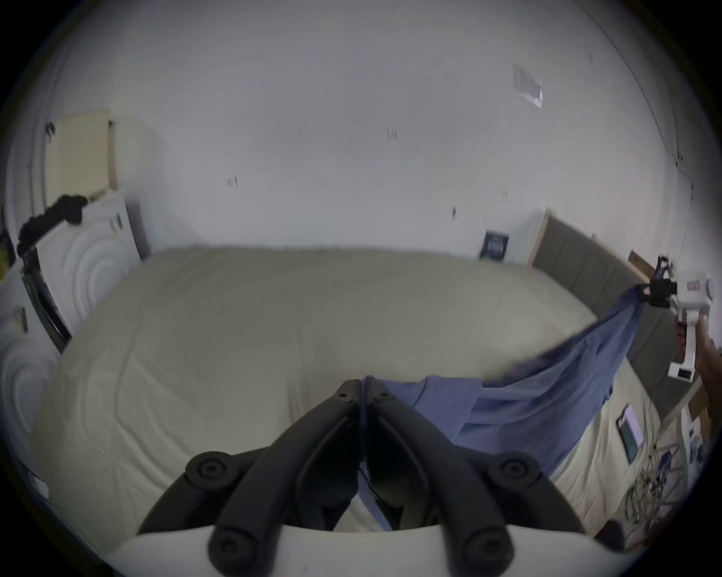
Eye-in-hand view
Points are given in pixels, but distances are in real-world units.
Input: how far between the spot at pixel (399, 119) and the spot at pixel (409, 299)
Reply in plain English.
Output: Measured point to point, the spot at pixel (399, 119) and the spot at pixel (409, 299) are 67.9 centimeters apart.
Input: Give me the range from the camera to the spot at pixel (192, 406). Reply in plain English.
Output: Along the camera's viewing axis, the spot at pixel (192, 406) is 25.8 centimeters out.
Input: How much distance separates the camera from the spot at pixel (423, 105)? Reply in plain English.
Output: Seen from the camera, the spot at pixel (423, 105) lies at a depth of 60.4 centimeters.
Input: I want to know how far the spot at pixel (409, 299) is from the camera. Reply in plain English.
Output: Measured from the camera, the spot at pixel (409, 299) is 57.7 centimeters away.
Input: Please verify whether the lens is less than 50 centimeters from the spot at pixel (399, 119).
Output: Nope.
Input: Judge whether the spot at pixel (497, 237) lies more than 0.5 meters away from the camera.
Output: Yep.
